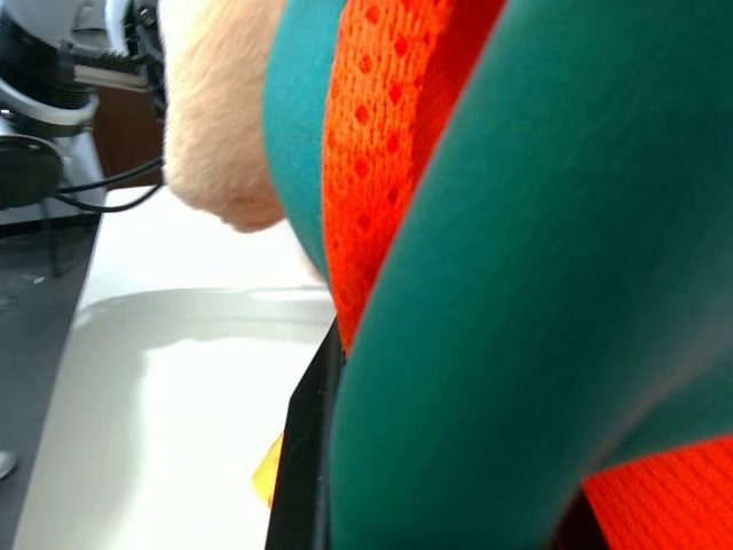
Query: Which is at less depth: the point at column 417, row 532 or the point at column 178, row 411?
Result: The point at column 417, row 532.
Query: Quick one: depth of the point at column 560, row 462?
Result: 6.3cm.
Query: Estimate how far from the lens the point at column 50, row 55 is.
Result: 26.6cm.
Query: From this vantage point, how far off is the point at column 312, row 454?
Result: 7.2cm.
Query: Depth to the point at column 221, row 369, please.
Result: 35.1cm.
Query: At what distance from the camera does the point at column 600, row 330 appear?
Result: 5.5cm.
